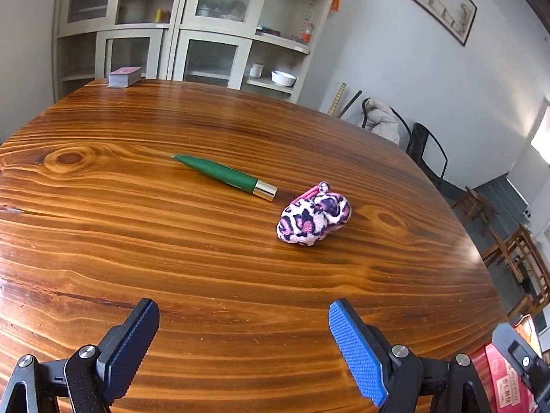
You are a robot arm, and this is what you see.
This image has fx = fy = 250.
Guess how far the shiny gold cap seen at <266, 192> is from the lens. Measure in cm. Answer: about 26.6 cm
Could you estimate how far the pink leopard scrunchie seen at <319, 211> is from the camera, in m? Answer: about 0.220 m
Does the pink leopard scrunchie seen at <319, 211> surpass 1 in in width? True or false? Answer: true
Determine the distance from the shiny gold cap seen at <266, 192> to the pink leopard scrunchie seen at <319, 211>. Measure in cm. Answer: about 6.9 cm
